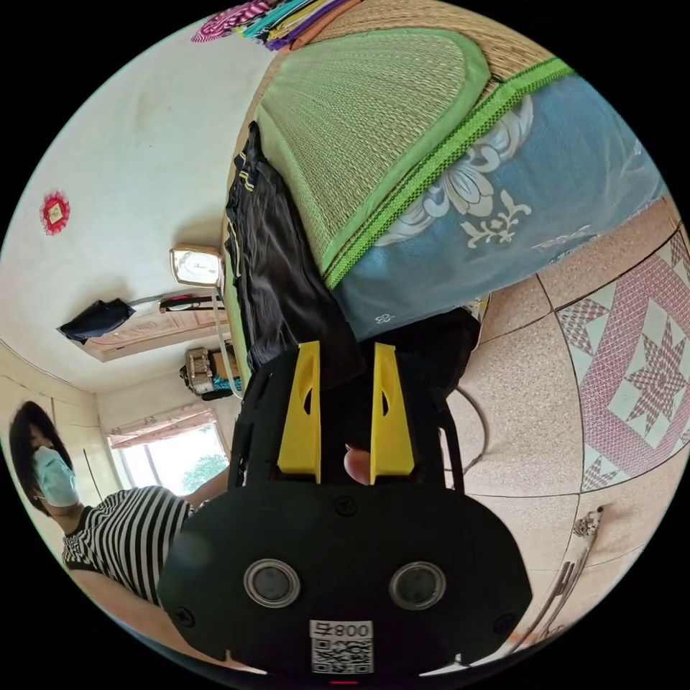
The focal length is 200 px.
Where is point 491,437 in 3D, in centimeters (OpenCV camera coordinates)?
(55.8, 31.6, 58.5)

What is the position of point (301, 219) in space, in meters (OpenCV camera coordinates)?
(-0.049, -0.164, 0.215)

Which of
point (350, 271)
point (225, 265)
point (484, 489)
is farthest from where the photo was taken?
point (225, 265)

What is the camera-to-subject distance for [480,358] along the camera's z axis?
568mm

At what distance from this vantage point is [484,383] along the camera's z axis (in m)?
0.576

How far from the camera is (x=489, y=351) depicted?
1.754ft

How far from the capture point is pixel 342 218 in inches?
5.98

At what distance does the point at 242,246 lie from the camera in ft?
1.866

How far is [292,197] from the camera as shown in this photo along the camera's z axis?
22.9cm

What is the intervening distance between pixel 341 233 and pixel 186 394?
3963 mm

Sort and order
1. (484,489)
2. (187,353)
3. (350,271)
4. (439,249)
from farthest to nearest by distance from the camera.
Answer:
(187,353) > (484,489) > (350,271) > (439,249)

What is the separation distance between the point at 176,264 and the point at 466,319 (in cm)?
176.3

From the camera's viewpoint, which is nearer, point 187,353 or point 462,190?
point 462,190

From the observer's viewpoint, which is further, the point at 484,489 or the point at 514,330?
the point at 484,489

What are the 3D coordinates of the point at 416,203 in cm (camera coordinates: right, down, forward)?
(4.9, -9.7, 10.5)

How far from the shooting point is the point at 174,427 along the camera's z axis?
8.529 feet

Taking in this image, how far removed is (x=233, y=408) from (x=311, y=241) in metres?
3.732

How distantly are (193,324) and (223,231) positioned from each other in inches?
65.07

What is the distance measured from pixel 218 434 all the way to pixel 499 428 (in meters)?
3.827

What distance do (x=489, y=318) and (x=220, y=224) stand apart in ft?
5.217

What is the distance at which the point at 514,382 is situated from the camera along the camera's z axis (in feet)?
1.599

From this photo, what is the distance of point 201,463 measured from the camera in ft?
9.145
